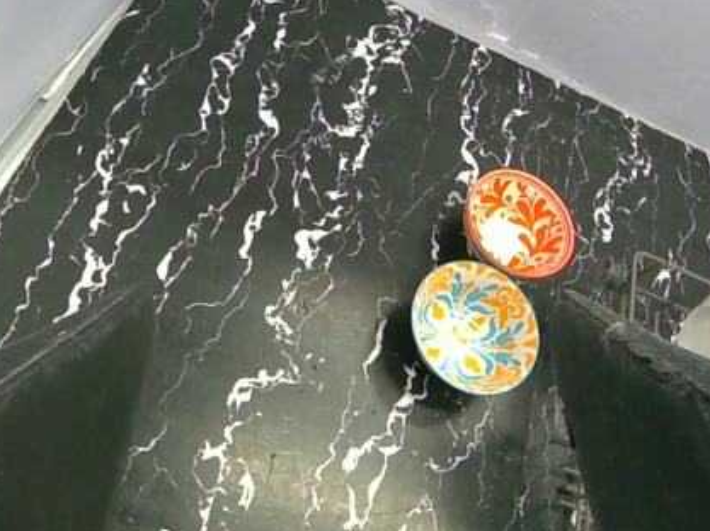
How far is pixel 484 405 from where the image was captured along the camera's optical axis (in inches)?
24.31

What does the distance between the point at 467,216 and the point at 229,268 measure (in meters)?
0.224

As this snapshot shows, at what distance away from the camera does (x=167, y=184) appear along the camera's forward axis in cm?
60.3

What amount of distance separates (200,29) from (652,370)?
2.196ft

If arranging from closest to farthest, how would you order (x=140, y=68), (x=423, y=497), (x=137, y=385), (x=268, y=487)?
(x=137, y=385), (x=268, y=487), (x=423, y=497), (x=140, y=68)

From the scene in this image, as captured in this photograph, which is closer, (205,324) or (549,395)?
(205,324)

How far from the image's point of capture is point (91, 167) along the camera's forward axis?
1.923 ft

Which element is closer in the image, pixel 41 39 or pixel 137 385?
pixel 137 385

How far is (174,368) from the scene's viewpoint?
1.789 ft

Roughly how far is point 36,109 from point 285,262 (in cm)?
26.5

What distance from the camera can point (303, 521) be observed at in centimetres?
53.3

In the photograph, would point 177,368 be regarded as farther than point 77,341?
Yes

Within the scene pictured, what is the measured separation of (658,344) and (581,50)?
2.523 ft

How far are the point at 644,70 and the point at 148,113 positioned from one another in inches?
22.69

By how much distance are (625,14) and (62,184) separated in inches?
24.44

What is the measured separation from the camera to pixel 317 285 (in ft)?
2.006

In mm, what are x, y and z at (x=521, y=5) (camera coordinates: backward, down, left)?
(-760, -305, -196)

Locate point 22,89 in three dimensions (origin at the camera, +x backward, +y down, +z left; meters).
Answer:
(-0.586, -0.158, 0.298)

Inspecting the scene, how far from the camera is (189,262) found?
1.911ft

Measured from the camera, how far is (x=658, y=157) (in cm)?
81.7

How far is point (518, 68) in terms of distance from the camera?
802 mm

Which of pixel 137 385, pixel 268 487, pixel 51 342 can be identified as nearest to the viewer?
pixel 51 342

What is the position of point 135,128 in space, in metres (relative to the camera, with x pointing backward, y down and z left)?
(-0.614, -0.128, 0.205)
